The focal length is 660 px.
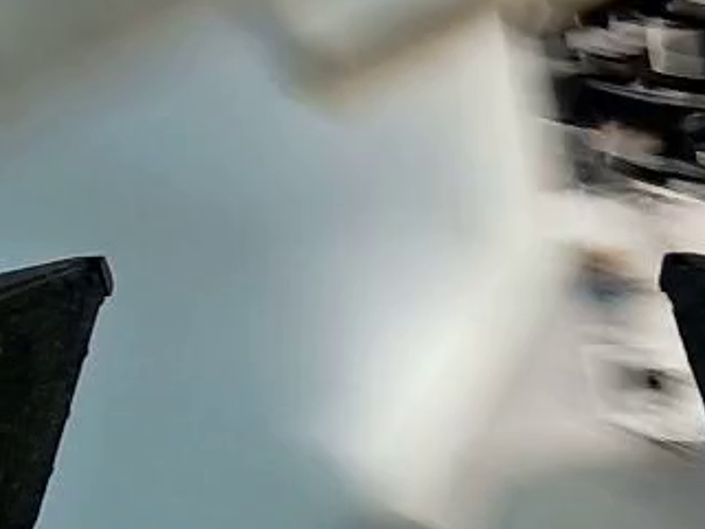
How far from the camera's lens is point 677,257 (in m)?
0.094

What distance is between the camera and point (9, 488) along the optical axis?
7.7cm

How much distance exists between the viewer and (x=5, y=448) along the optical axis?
0.077 metres

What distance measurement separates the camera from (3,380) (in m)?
0.076

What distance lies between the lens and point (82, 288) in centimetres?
9.3

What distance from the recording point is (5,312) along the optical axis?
0.249 ft
